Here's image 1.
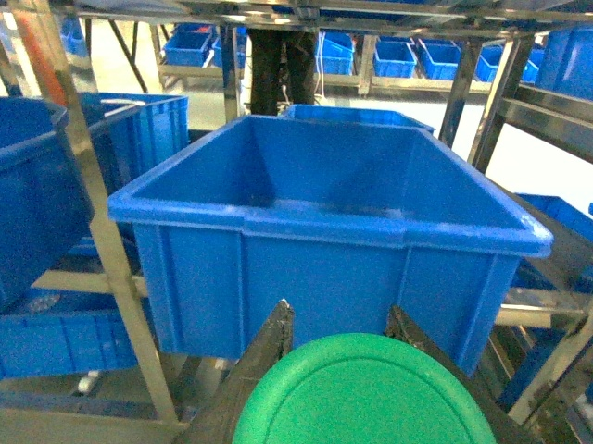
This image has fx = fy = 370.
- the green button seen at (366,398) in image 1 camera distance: 6.3 centimeters
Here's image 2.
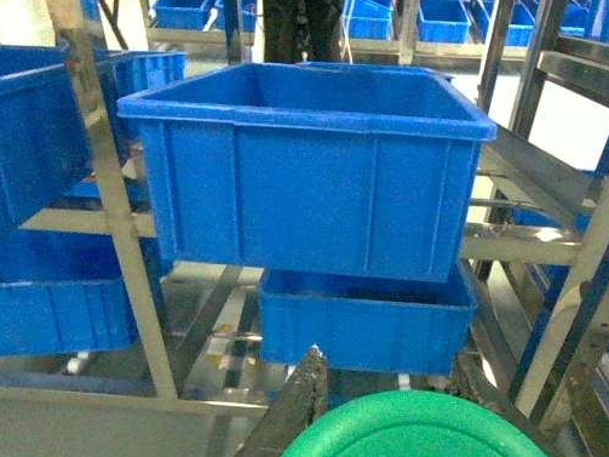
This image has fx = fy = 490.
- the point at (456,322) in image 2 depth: 90.6 centimeters
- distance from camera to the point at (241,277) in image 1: 31.2 centimeters
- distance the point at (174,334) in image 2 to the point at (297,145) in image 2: 68.3 centimeters
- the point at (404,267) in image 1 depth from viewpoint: 29.6 centimeters
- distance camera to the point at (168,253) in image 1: 31.6 centimeters
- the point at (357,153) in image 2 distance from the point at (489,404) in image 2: 39.3 centimeters
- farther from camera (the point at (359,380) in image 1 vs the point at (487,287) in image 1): the point at (487,287) in image 1
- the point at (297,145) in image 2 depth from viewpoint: 45.8 centimeters
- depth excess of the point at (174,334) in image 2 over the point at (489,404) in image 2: 94.3 centimeters
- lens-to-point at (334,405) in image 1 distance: 6.3 centimeters
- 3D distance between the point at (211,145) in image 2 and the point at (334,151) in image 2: 11.7 centimeters
